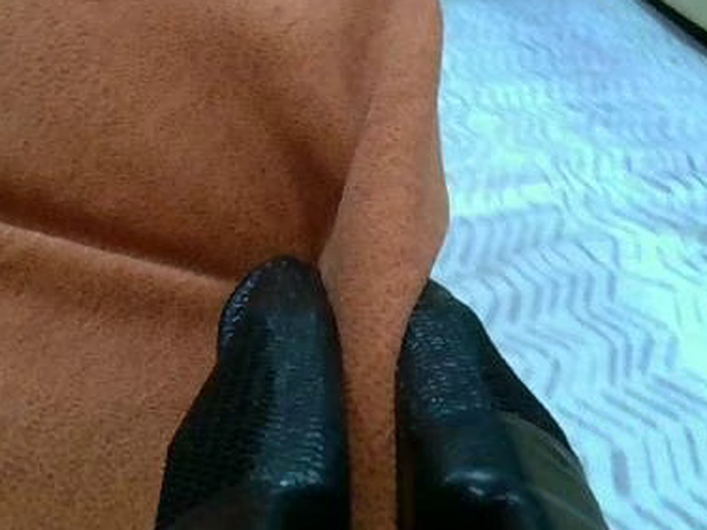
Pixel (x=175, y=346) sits 100 mm from the camera.
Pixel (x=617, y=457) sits 447 mm from the camera.
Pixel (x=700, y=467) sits 445 mm from the camera.
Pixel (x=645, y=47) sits 889 mm from the camera.
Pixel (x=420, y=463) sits 63 mm from the camera.
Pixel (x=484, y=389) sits 67 mm from the camera.
